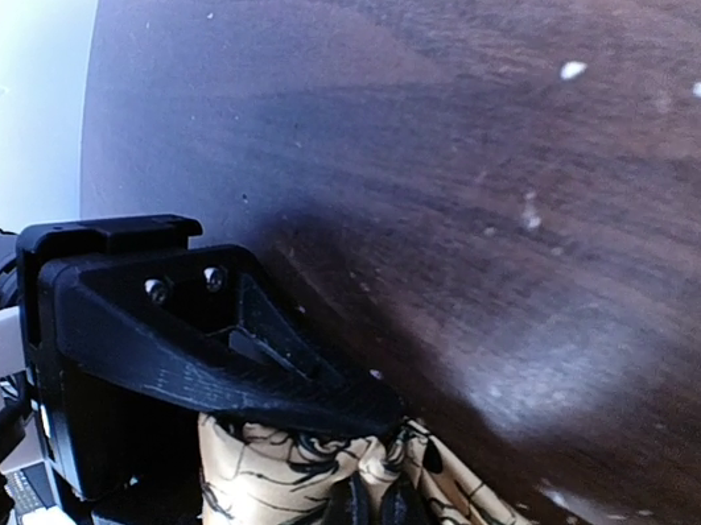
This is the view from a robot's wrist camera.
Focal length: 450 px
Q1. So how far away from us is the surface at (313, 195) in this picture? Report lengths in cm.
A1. The surface at (313, 195) sits about 11.7 cm away.

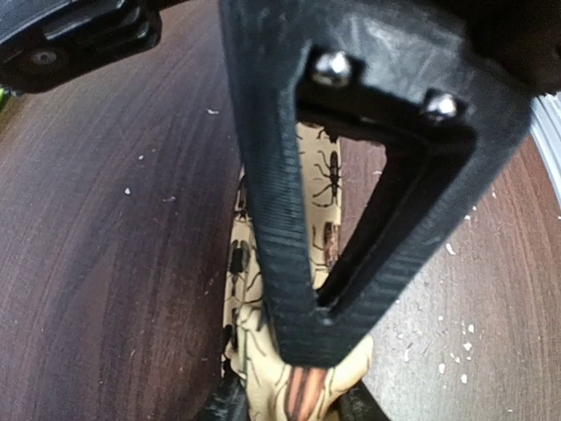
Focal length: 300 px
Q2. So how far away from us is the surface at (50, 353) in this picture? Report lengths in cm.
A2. The surface at (50, 353) sits about 9.2 cm away.

